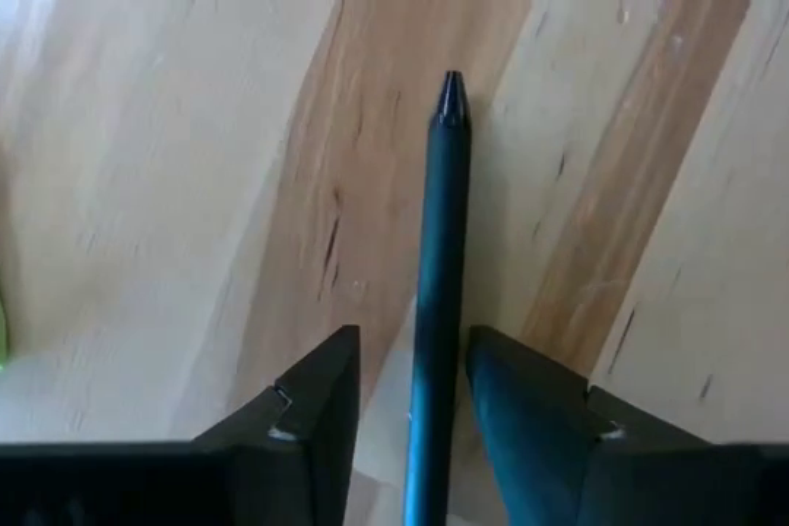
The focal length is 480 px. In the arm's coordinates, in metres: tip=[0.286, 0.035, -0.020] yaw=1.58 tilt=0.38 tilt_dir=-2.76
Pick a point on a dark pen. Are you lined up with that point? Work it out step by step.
Dark pen: at (439, 219)
Spot straight below the gripper: (423, 349)
Gap right in the picture: about 0.003 m
Gap up in the picture: about 0.028 m
Picture right, in the arm's axes = (cos(yaw), sin(yaw)) = (cos(1.58), sin(1.58)) = (-0.009, 1.000)
Picture up, in the arm's axes = (-sin(yaw), cos(yaw)) = (-1.000, -0.009)
Move = gap right * picture right + gap up * picture up = 0.003 * (-0.009, 1.000) + 0.028 * (-1.000, -0.009) = (-0.028, 0.003) m
Target = tip + move = (0.286, 0.035) + (-0.028, 0.003) = (0.258, 0.038) m
Length of the move = sqrt((-0.028)^2 + 0.003^2) = 0.028 m
Lined up (within 0.02 m)? 0.028 >= 0.02, so no
